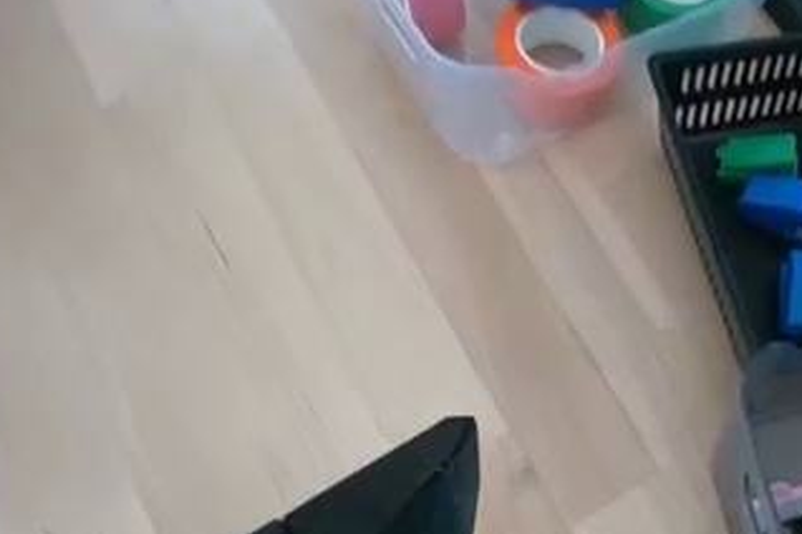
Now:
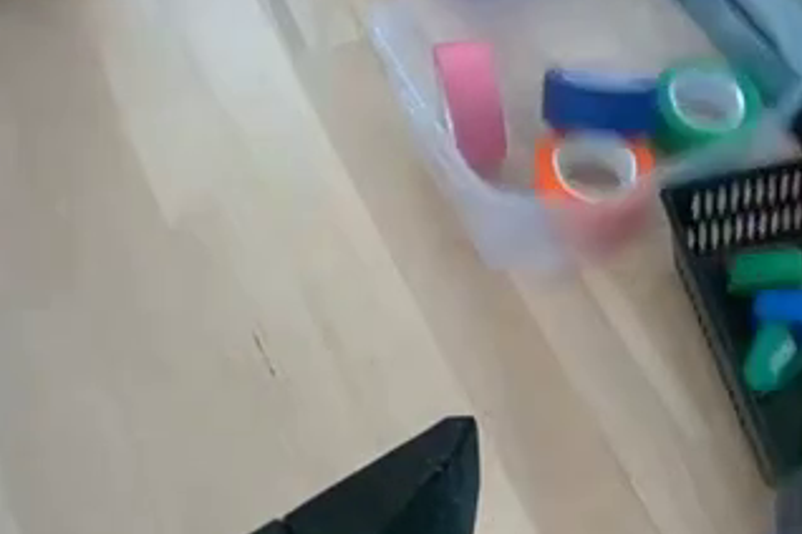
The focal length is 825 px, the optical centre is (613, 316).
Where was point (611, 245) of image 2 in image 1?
[576, 125]
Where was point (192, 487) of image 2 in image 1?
[144, 374]
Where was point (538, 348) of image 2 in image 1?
[501, 232]
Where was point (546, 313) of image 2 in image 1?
[508, 196]
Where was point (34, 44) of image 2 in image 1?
out of view
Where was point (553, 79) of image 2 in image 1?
out of view
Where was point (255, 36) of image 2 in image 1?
out of view
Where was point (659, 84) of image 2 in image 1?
out of view
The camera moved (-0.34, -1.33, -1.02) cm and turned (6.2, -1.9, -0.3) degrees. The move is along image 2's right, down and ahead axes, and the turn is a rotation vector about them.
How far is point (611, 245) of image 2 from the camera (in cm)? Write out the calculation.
Same point in image 1: (576, 125)
Lens distortion: small
Corrected for the turn = (576, 125) rotated by (-6.2, 1.9, 0.3) degrees = (605, 217)
Parallax in y = 217 - 245 = -28 px
Pixels from centre = 217 - 316 = -99 px
Depth = (focal length * move down - pixels from centre * move ahead) / parallax = (825 * (-1.33) - (-99) * (-1.02)) / (-28) = (-1097.25 - 100.98) / (-28) = -1198.23 / (-28) = 42.8 cm
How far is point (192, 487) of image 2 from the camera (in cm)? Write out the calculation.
Same point in image 1: (144, 374)
Lens distortion: small
Corrected for the turn = (144, 374) rotated by (-6.2, 1.9, 0.3) degrees = (173, 460)
Parallax in y = 460 - 487 = -27 px
Pixels from centre = 460 - 316 = 144 px
Depth = (focal length * move down - pixels from centre * move ahead) / parallax = (825 * (-1.33) - 144 * (-1.02)) / (-27) = (-1097.25 - (-146.88)) / (-27) = -950.37 / (-27) = 35.2 cm
